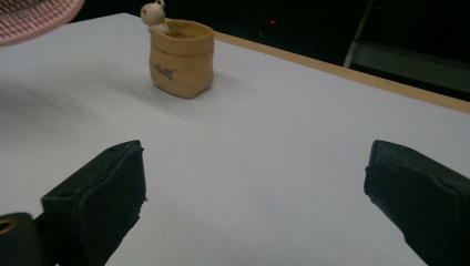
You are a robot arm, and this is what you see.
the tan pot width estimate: 7.7 cm
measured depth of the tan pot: 27.5 cm
